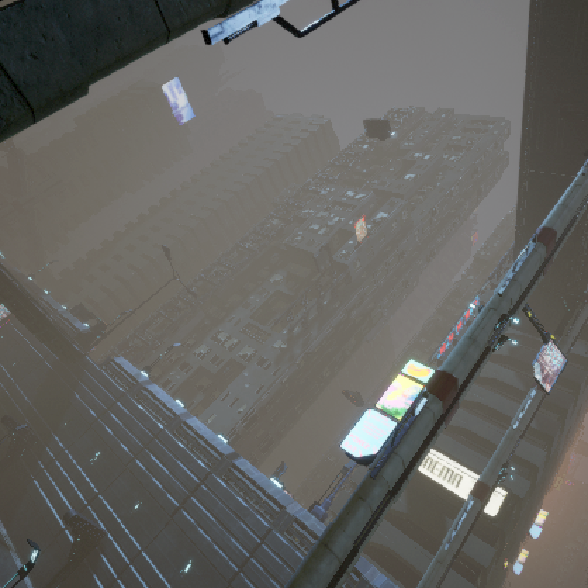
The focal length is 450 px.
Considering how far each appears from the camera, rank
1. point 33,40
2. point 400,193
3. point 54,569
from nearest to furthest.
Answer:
point 33,40 < point 54,569 < point 400,193

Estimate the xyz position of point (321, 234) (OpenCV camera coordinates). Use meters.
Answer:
(4.02, -8.68, 65.53)

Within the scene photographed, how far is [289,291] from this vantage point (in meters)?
63.0

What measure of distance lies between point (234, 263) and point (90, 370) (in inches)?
1232

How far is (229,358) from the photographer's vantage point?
57301 millimetres

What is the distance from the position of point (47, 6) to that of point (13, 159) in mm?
87298

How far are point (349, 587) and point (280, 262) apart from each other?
49.1 metres

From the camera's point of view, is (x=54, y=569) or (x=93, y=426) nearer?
(x=54, y=569)

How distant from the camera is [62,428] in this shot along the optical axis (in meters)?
37.5

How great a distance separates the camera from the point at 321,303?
5746 cm

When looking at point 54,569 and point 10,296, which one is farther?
point 10,296

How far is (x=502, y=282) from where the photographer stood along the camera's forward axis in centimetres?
1873

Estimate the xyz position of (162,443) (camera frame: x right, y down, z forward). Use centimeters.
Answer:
(-979, 1118, 3363)

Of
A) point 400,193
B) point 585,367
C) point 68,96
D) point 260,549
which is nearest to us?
point 68,96

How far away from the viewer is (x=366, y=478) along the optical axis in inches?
574

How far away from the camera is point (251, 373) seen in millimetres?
54514

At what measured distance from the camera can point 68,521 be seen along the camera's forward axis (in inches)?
1060

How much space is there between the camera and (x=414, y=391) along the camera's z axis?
17.1m

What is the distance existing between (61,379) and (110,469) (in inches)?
493

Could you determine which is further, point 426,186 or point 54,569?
point 426,186

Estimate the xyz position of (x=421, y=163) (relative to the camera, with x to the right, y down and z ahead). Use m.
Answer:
(20.98, -21.38, 73.93)

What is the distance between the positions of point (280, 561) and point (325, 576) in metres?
14.2

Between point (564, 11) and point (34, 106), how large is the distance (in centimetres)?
3088
